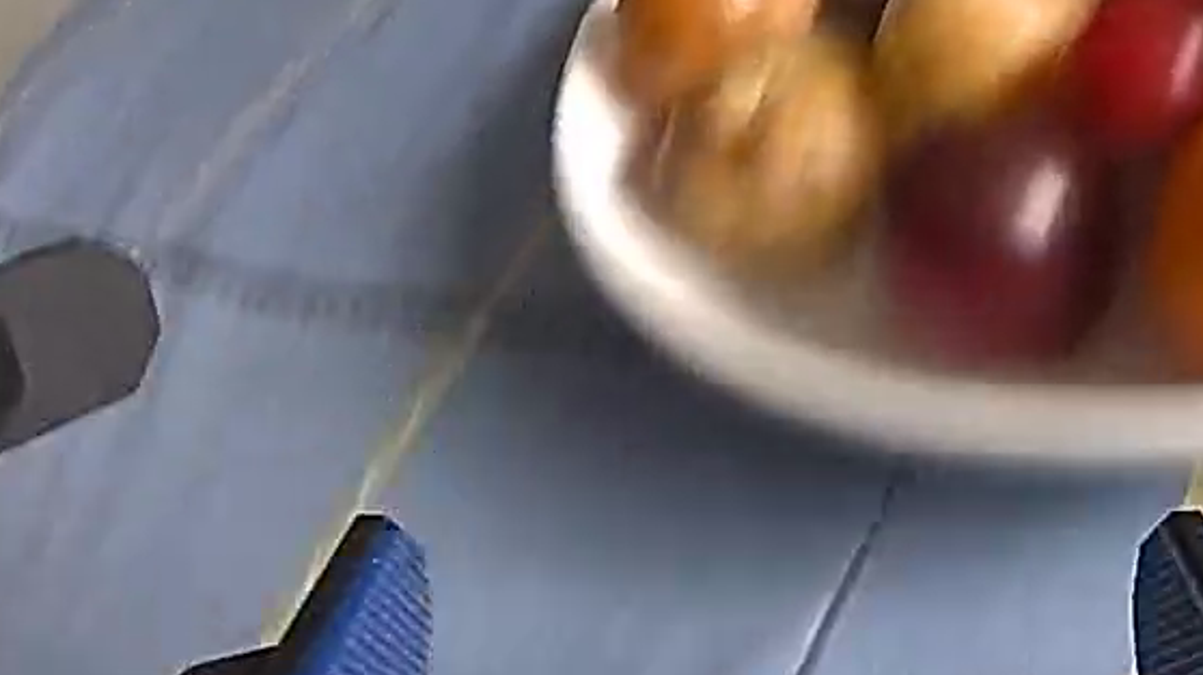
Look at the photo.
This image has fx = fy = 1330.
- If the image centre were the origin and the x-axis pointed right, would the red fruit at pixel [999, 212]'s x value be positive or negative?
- Positive
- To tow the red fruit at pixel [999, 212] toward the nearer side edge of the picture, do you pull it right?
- Yes
